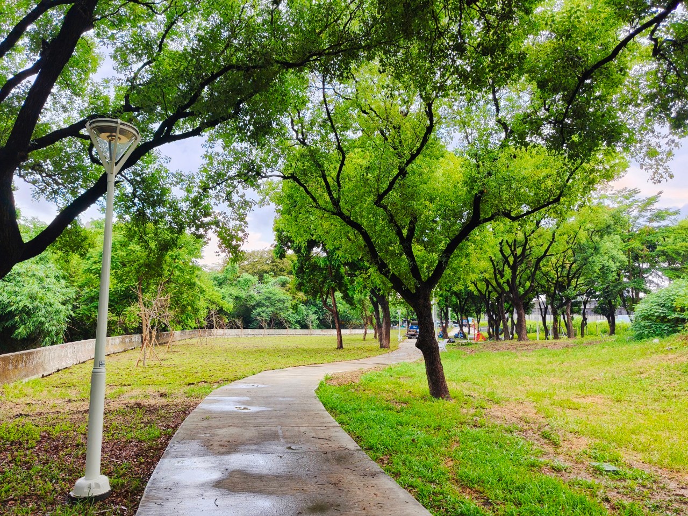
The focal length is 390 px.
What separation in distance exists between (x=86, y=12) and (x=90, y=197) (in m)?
2.83

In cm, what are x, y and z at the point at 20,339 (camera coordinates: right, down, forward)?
(-1451, 365, 1756)

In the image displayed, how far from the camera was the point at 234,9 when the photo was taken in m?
7.62

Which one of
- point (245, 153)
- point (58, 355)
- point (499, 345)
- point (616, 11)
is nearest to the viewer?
point (616, 11)

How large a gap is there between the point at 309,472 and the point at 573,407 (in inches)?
255

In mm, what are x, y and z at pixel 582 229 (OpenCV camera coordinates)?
(14181, -1679, 23312)

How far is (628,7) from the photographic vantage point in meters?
5.87

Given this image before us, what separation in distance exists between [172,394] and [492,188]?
358 inches

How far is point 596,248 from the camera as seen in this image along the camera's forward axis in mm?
24578

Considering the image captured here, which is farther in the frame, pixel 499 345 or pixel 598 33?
pixel 499 345

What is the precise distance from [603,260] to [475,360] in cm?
1329

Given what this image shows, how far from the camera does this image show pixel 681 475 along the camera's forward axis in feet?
15.7

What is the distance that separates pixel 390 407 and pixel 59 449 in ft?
18.7

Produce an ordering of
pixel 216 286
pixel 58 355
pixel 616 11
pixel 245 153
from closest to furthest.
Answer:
1. pixel 616 11
2. pixel 245 153
3. pixel 58 355
4. pixel 216 286

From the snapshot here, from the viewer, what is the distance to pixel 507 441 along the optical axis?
5930 millimetres

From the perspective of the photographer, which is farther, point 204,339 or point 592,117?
point 204,339

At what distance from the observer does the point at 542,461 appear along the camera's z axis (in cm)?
512

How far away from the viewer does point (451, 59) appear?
598 cm

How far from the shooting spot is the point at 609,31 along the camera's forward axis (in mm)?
6871

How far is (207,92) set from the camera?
7066mm

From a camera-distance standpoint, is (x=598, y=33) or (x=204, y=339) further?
(x=204, y=339)

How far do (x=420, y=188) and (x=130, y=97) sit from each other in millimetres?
6583

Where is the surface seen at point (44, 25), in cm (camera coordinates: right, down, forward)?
(-596, -463, 780)
